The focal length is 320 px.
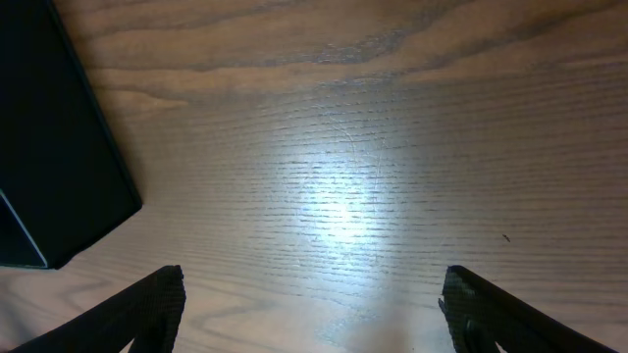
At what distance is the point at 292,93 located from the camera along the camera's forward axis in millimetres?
193

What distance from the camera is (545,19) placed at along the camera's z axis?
14.3 cm

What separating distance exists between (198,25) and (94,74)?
99 mm

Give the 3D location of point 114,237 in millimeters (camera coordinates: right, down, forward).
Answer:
(-191, 61, 306)

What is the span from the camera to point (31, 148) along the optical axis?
200 mm

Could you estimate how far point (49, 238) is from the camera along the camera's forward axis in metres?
0.21

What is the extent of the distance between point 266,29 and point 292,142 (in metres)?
0.07

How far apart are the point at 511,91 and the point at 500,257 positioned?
0.340 ft

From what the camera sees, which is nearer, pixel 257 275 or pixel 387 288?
pixel 387 288

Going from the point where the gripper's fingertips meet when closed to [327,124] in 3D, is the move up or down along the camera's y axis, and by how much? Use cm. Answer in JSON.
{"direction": "up", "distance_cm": 6.6}

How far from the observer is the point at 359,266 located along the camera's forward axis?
0.23 meters

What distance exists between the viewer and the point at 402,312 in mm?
242

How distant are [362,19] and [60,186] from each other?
0.726ft

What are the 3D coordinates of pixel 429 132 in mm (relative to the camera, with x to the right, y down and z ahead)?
(67, -24, 179)

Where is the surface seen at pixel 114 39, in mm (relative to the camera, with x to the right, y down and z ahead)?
(-133, -91, 213)

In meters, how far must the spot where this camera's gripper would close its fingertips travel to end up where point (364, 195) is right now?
0.12

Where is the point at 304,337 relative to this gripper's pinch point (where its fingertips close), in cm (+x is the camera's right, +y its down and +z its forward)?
(-0.6, 11.3, 19.2)

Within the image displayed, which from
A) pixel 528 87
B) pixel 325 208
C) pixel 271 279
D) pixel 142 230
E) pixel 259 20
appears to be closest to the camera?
pixel 528 87

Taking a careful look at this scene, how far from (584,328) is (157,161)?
1.046ft

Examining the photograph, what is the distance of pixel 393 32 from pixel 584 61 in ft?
0.29

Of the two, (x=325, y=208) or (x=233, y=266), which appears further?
(x=233, y=266)

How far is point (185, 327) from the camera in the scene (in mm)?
337

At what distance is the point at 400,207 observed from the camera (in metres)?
0.20

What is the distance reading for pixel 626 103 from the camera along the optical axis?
0.485 ft

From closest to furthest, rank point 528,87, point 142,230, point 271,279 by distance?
point 528,87 → point 271,279 → point 142,230

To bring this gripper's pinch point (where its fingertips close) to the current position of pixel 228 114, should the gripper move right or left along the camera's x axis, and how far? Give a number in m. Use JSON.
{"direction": "left", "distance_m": 0.055}

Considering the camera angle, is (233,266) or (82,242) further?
(233,266)
